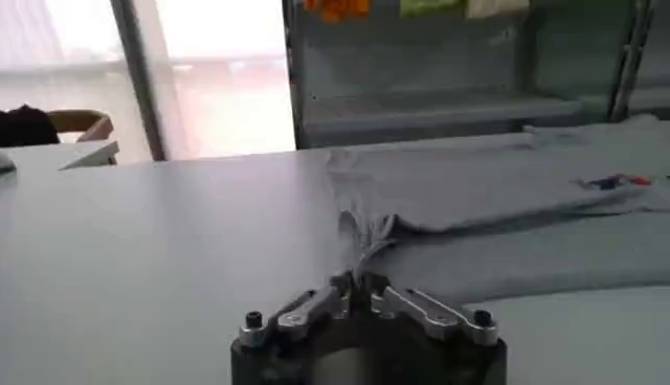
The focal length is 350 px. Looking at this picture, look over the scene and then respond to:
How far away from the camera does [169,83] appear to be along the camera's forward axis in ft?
5.06

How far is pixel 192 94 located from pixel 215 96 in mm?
106

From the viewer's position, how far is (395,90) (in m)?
1.42

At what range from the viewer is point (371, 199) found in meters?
0.35

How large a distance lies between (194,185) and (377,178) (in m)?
0.23

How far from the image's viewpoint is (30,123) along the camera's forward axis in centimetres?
134.4

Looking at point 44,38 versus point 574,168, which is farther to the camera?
point 44,38

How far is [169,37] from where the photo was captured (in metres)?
1.48

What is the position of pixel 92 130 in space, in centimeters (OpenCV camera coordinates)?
(-84.3, -23.1, 118.5)

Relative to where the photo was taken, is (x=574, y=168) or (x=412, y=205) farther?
(x=574, y=168)

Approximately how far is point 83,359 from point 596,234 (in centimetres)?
36.3

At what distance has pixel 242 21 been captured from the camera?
4.724 ft

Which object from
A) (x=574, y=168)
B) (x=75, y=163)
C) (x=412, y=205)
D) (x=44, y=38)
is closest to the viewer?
(x=412, y=205)

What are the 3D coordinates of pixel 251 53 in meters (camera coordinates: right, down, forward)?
(-0.364, -0.617, 1.484)

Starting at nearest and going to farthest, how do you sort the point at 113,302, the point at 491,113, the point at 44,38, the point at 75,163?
the point at 113,302, the point at 75,163, the point at 491,113, the point at 44,38

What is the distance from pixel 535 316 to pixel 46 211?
47.3 centimetres

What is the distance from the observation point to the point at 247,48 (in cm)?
147.8

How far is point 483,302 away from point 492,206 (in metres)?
0.13

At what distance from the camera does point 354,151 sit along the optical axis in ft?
1.66

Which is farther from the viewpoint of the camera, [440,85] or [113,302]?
[440,85]

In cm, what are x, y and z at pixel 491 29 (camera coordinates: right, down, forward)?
(61.6, -66.2, 135.9)

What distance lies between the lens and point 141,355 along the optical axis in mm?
187

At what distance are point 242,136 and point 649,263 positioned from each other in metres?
1.58
